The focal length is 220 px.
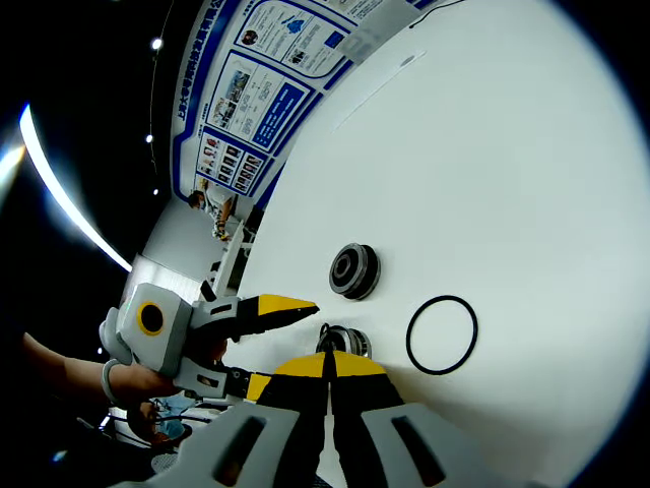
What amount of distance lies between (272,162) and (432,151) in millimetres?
2935

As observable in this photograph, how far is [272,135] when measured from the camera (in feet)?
7.627

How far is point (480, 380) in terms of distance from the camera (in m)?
0.066

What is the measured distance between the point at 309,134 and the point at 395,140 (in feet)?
2.114

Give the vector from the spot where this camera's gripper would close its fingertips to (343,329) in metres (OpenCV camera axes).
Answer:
(0.006, -0.010, 0.010)

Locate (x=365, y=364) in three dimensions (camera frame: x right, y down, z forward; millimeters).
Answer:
(17, 54, 92)

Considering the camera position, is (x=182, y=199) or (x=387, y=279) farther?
(x=182, y=199)

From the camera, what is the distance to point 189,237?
374.1 cm

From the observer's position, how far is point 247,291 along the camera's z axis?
50.8 cm

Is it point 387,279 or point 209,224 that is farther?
point 209,224

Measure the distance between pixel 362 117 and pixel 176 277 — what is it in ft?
14.641

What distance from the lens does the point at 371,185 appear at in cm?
21.5

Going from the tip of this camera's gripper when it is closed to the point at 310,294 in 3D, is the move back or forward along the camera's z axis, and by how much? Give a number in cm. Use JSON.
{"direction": "forward", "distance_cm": 10.5}

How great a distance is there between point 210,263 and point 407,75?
173.18 inches

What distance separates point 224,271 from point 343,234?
1.899 metres

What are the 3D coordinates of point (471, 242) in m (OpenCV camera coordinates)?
(0.079, -0.005, 0.101)

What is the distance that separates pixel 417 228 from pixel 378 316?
6.7 cm

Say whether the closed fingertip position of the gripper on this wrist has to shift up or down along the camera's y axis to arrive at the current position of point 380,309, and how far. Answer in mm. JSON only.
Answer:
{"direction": "up", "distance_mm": 22}

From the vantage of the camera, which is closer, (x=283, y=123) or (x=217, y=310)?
(x=217, y=310)

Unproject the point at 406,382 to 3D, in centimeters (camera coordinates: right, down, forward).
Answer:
(4.3, 7.3, 9.8)

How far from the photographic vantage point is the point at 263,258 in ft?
1.596

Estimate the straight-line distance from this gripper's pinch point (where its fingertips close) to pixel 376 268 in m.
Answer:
0.063

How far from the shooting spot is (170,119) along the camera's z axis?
201.7 cm

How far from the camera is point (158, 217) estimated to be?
3.480 metres

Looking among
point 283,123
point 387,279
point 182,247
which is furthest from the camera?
point 182,247

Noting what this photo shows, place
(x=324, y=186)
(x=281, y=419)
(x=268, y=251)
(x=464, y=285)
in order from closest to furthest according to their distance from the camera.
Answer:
(x=281, y=419) → (x=464, y=285) → (x=324, y=186) → (x=268, y=251)

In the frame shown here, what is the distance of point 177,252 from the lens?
357.5 centimetres
